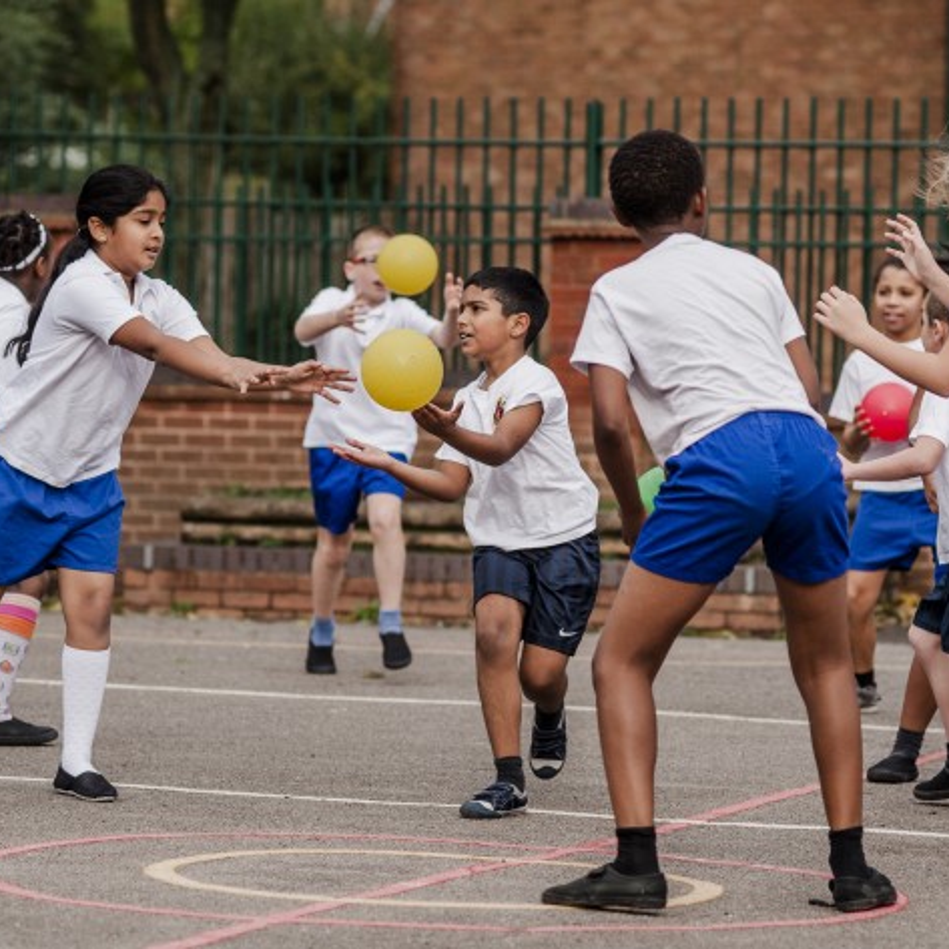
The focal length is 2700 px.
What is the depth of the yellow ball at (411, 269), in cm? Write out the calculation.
Endpoints: (375, 265), (439, 265)
Real size ≈ 24.1 cm
Size in the image = 439 − 375 = 64 px
Depth = focal length × real size / size in the image = 2700 × 24.1 / 64 = 1016.7 cm
